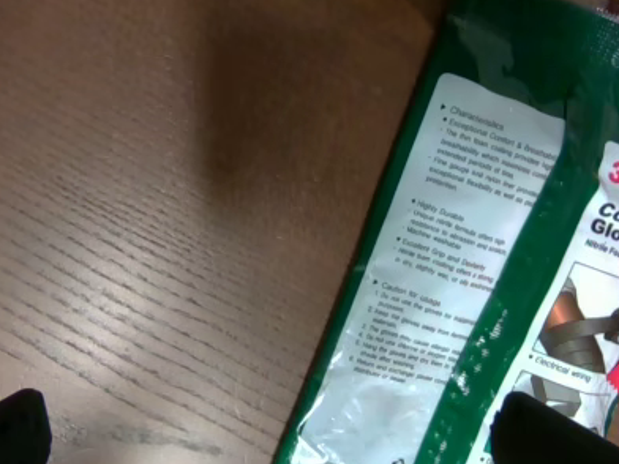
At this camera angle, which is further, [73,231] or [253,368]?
[253,368]

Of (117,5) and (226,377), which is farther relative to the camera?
(226,377)

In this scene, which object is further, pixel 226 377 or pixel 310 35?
pixel 226 377

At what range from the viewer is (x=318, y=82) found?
19.1 centimetres

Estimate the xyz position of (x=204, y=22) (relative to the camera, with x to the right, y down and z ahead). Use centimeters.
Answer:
(-3.8, -7.5, 18.2)

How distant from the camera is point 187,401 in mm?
210

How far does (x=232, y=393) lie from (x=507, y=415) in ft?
0.46

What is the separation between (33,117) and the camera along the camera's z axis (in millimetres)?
180

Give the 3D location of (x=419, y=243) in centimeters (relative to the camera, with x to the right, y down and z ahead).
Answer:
(4.1, 0.5, 19.7)

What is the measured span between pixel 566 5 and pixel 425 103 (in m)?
0.06

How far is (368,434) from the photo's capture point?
211mm

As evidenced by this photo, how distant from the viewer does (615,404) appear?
8.79 inches

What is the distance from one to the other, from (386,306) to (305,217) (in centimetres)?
4.7

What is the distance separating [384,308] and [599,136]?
102 millimetres

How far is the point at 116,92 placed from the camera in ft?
0.60

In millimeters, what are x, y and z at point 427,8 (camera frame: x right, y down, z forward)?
(43, -81, 191)

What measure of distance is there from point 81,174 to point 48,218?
0.85 inches

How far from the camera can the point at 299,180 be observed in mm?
198

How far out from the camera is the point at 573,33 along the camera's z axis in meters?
0.20

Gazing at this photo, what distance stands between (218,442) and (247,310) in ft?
0.20

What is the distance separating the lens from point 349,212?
203mm
